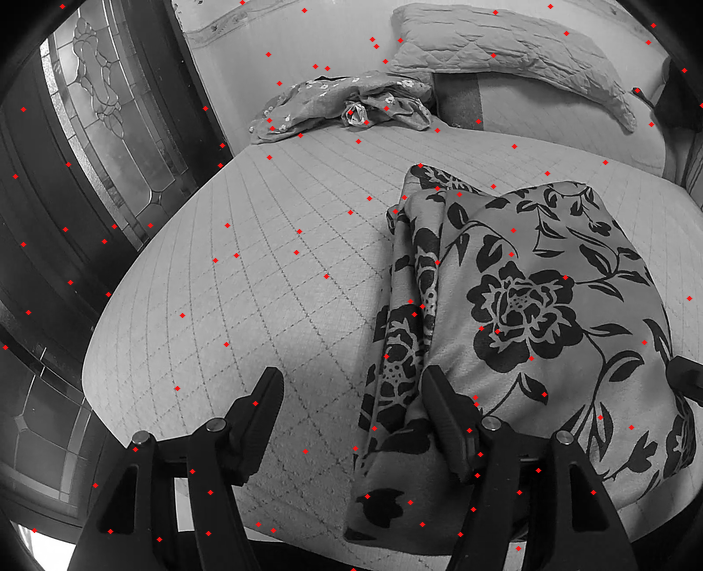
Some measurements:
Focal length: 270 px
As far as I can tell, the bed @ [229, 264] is 0.28 m from the camera.
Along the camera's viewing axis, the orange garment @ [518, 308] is 0.12 m out.
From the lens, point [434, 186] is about 0.18 m away.
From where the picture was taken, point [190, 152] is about 0.77 m away.
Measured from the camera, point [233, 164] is 0.55 m away.
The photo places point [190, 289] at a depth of 0.27 m.
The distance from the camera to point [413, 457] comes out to 0.08 m.
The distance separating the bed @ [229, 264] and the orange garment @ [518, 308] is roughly 0.28 m.
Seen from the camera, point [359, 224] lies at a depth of 0.28 m.
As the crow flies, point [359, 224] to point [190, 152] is 0.92 m.
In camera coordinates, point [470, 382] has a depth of 0.10 m.
